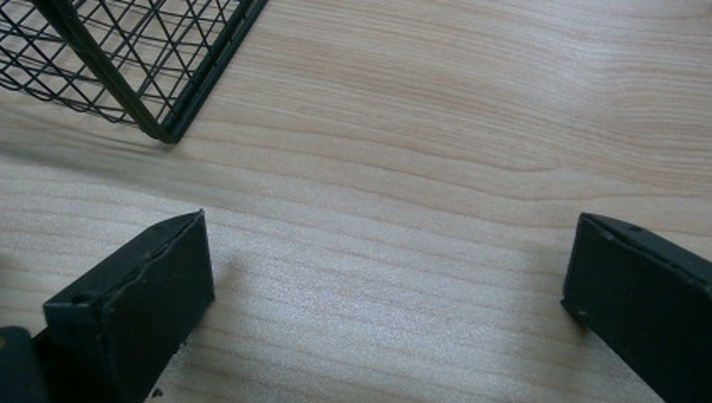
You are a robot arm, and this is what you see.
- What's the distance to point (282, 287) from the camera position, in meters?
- 0.096 m
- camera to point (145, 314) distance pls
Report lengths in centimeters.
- 6.3 cm
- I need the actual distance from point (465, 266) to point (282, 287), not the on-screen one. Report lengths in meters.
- 0.049 m
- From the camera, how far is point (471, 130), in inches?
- 4.7 in
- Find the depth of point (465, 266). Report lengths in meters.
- 0.098 m
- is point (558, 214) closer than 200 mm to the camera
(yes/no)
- Yes
